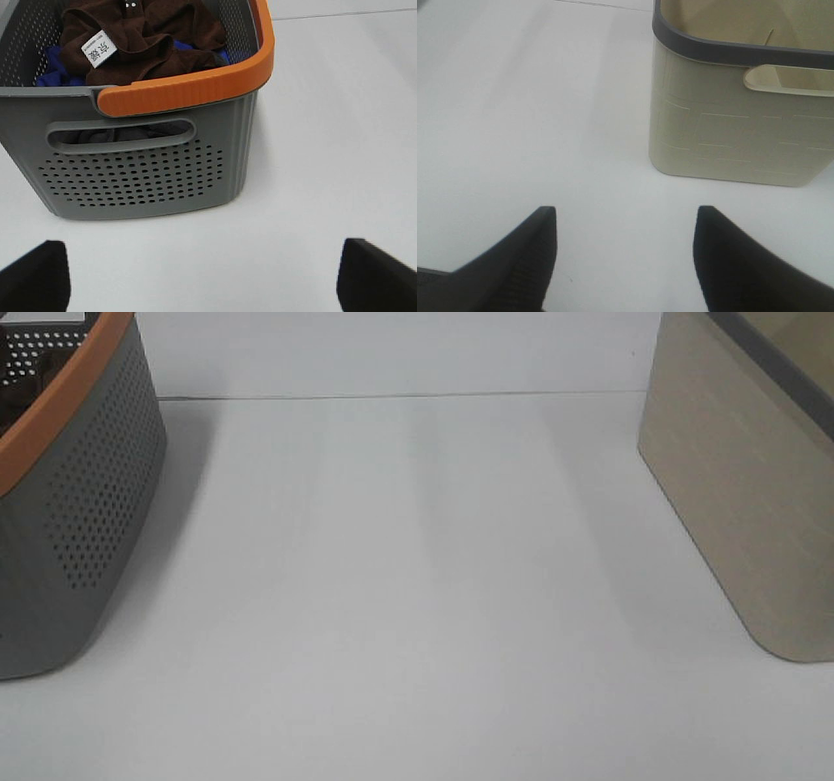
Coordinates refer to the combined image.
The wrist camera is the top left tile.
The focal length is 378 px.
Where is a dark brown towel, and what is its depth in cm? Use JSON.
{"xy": [144, 39], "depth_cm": 43.3}
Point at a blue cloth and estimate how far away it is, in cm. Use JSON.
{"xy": [56, 66], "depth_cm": 48.2}
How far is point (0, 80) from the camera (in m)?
0.378
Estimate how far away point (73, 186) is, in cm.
36.8
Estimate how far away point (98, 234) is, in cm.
41.8
